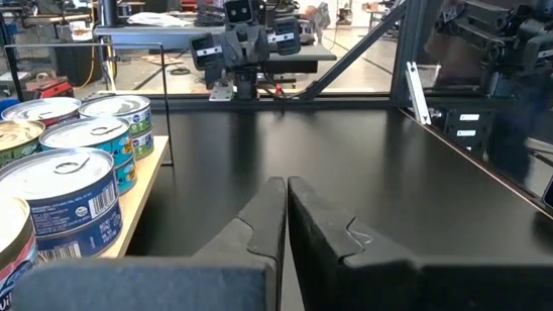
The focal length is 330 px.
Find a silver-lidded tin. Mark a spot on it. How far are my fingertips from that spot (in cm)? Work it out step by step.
Where the fingertips would meet: pixel (286, 189), depth ≈ 11.0 cm
Silver-lidded tin: pixel (128, 107), depth ≈ 41.8 cm
Ahead = object depth − fingertip depth = 41.8 − 11.0 = 30.8 cm
Right of the fingertips ≈ -17.4 cm
Down from the fingertips ≈ -5.1 cm
Distance = √(ahead² + right² + down²) = √(30.8² + (-17.4)² + (-5.1)²) = 35.7 cm
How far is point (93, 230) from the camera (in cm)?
25.0
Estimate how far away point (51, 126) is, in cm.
34.8
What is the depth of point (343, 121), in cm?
69.8
